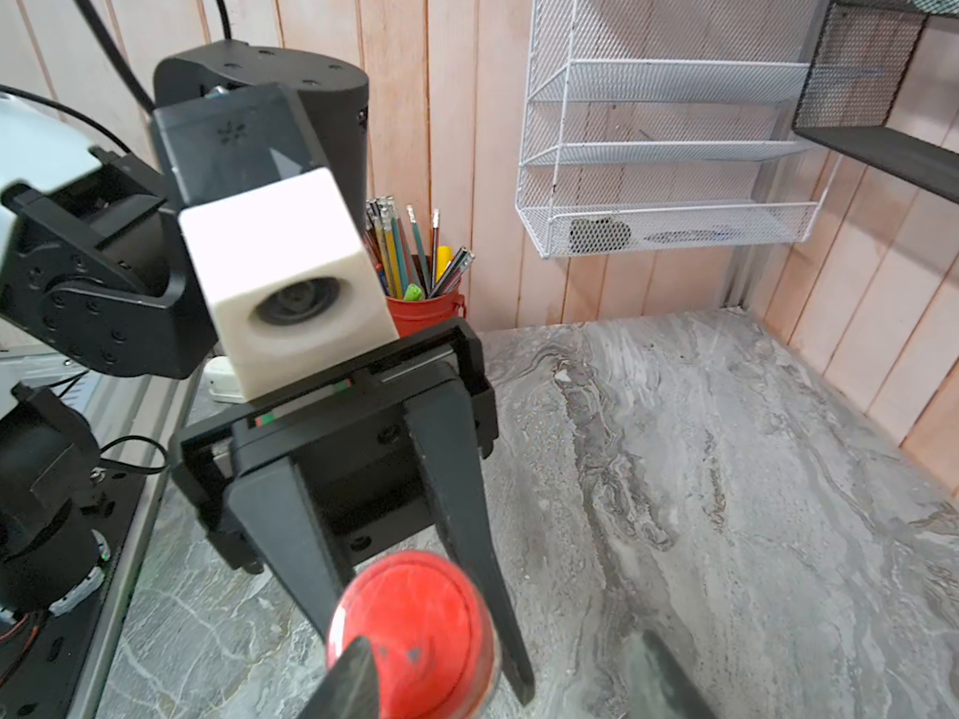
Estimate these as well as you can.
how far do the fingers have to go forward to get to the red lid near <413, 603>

0.7 in

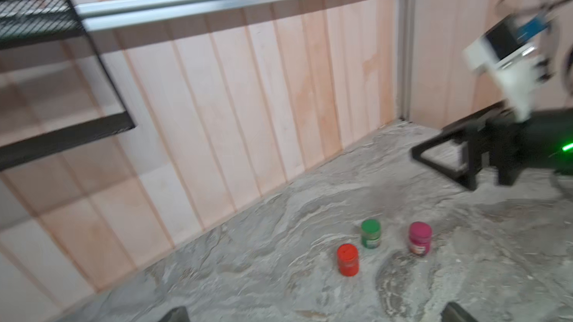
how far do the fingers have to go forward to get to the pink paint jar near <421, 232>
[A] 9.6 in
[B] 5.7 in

A

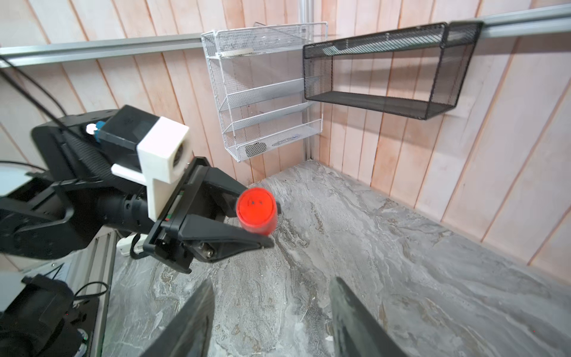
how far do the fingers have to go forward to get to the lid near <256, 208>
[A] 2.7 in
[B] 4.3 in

A

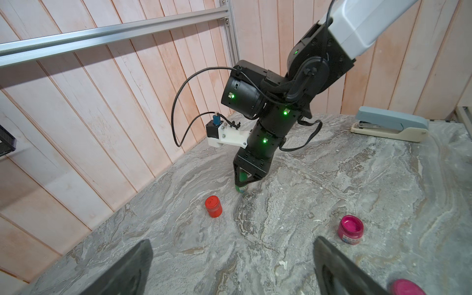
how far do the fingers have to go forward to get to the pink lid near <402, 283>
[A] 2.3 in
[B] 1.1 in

A

